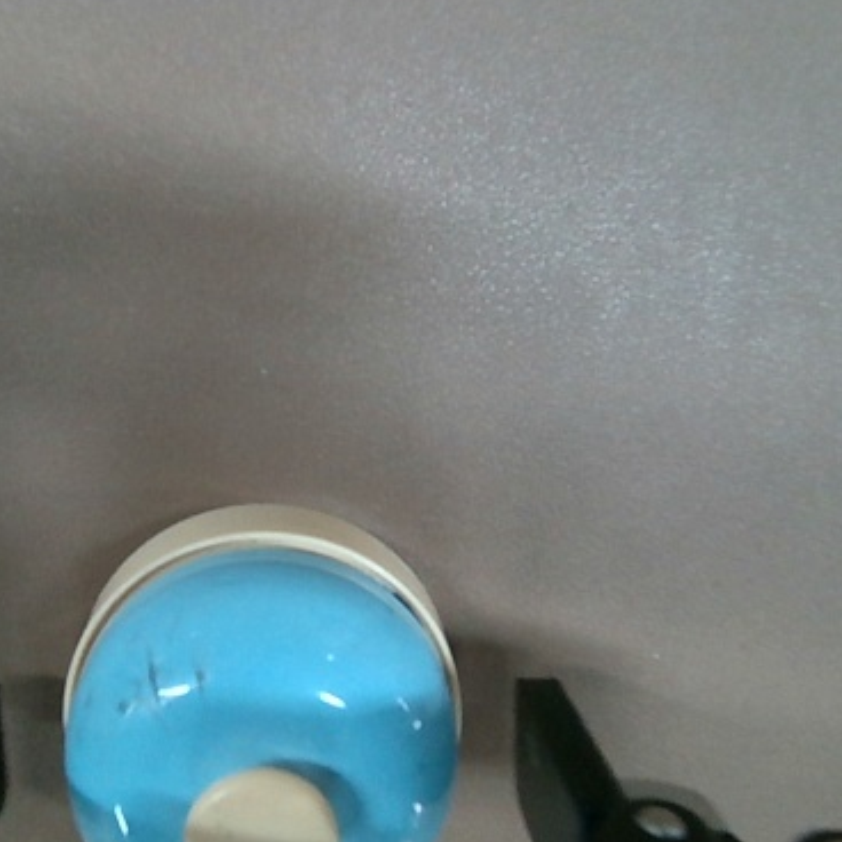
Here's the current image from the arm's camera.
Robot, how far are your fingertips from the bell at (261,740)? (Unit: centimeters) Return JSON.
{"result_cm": 5.0}
